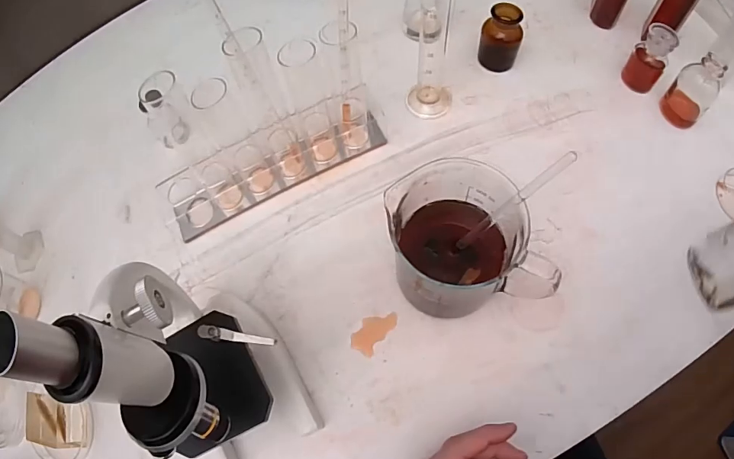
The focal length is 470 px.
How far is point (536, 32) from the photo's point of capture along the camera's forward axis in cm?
53.4

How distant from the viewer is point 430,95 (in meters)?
0.48

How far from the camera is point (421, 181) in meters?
0.34

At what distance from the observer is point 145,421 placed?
0.23m

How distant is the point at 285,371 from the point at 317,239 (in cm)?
12.7

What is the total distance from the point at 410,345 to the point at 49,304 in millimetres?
416

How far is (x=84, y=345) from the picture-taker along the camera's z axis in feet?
0.56

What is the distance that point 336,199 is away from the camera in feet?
1.49

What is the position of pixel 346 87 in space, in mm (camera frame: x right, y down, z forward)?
(-21, -127, 408)

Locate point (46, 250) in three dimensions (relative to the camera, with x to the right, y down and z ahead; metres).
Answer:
(-0.396, 0.011, 0.477)

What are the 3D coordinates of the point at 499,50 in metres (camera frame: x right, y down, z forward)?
(0.141, -0.205, 0.485)

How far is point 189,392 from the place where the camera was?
0.781ft

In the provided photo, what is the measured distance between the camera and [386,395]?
0.38 meters

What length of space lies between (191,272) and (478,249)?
277 mm

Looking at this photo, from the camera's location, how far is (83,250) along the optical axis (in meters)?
0.47

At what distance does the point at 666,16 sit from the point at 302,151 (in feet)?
1.49

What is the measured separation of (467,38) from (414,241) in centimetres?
29.9
